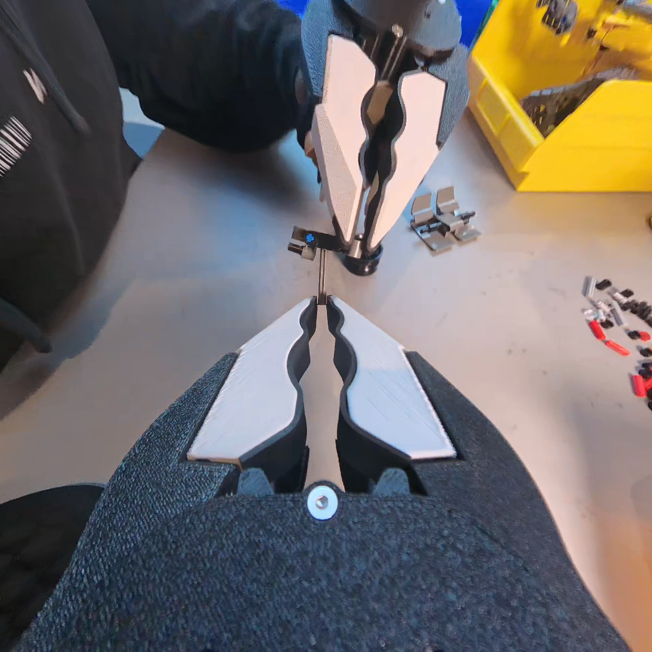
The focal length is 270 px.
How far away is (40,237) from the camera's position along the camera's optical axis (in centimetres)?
17.3

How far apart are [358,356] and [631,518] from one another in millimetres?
215

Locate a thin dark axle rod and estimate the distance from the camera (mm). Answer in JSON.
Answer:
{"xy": [322, 278], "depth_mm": 156}

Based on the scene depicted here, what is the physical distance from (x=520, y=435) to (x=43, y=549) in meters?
0.271

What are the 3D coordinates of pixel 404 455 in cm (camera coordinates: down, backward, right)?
(3.0, -6.4, 1.8)

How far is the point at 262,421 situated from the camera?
71 mm

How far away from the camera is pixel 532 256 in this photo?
10.24 inches

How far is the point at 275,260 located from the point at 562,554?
0.233 metres

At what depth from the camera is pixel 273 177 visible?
0.293 m

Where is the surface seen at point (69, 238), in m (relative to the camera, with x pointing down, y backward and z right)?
(-0.061, -0.192, -0.180)

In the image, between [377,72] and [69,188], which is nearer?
[377,72]

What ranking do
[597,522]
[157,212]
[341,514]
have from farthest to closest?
1. [157,212]
2. [597,522]
3. [341,514]

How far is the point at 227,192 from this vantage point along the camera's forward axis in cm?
27.8

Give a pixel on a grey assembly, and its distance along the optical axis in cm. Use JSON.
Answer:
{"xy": [442, 220], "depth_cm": 25.7}

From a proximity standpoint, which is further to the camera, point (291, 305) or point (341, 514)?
point (291, 305)

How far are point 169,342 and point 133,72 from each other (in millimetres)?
304

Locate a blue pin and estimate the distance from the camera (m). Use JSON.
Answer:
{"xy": [309, 237], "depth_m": 0.146}

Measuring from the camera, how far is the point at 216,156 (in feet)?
0.996

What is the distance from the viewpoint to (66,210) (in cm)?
18.6

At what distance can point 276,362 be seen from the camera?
0.296ft
